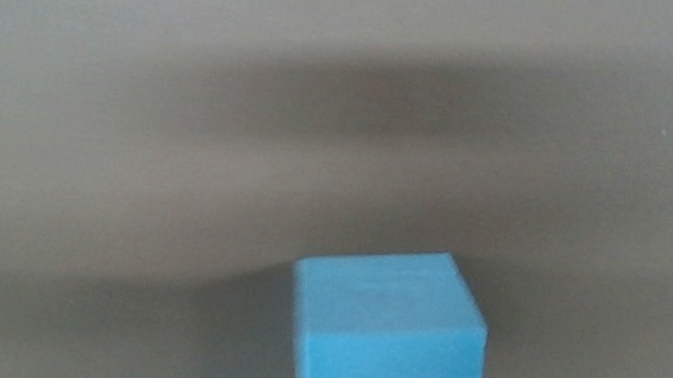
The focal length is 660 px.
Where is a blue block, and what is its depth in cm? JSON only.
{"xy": [388, 334], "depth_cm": 19.7}
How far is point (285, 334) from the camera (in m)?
0.269
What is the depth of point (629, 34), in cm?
23.5
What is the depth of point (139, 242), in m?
0.254
